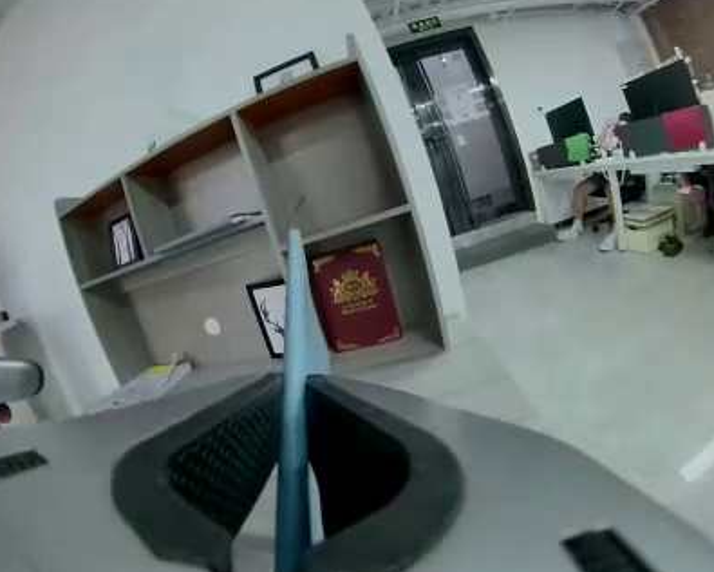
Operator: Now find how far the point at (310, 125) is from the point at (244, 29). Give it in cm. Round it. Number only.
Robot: 32
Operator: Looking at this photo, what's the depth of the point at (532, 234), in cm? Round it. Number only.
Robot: 300
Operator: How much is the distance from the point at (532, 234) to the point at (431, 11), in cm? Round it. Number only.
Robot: 274
